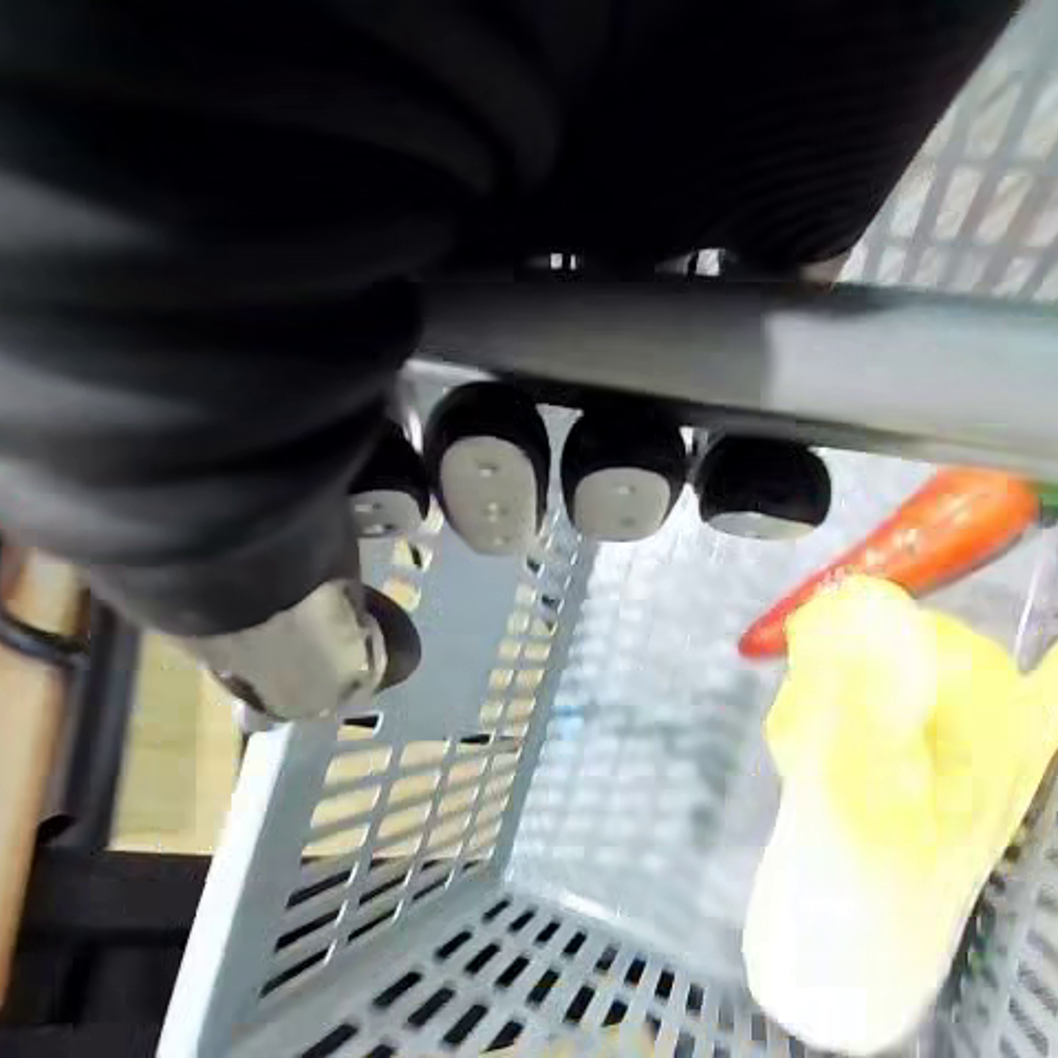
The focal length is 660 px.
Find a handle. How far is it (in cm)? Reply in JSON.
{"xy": [913, 380], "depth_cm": 6.9}
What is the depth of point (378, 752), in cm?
23.0
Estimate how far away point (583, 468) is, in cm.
8.8
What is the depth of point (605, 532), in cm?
9.9
